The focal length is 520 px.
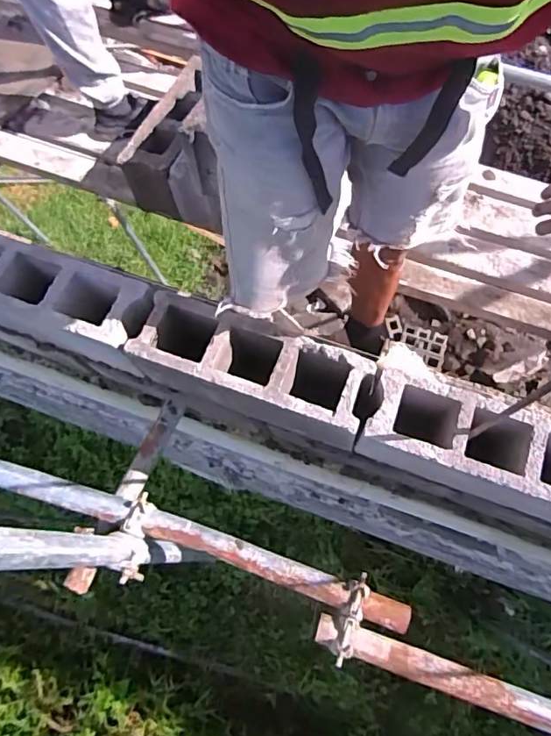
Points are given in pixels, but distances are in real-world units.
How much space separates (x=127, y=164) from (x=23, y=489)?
0.759 meters

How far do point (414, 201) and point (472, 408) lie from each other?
34.6 cm

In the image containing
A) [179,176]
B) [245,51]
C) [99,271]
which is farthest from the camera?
[179,176]

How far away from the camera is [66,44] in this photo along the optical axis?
1301 mm

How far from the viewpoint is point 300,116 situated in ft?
1.525

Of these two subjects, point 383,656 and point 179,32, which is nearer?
point 383,656

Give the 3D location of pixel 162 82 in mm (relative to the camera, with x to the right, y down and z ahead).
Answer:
(-384, -984, 1693)

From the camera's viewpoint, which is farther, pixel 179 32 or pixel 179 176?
pixel 179 32

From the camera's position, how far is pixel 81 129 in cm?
154.6

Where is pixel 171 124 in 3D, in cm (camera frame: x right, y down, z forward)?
(-26.4, -63.1, 127.8)

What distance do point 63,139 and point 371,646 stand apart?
1.556 metres

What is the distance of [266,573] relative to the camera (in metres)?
1.122

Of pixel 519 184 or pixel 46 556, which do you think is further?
pixel 519 184

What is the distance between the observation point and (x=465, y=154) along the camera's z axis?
0.642m

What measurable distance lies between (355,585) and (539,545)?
18.93 inches

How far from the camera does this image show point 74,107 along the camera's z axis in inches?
62.27

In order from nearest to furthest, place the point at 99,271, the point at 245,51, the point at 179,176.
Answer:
the point at 245,51
the point at 99,271
the point at 179,176

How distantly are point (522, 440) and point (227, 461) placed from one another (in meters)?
1.746

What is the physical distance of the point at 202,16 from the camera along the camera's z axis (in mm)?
439

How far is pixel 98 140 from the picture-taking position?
5.042 ft

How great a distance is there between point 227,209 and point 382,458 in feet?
1.845

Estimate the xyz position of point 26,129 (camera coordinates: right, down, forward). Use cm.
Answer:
(-75.4, -74.0, 157.5)

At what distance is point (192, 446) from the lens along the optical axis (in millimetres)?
2246
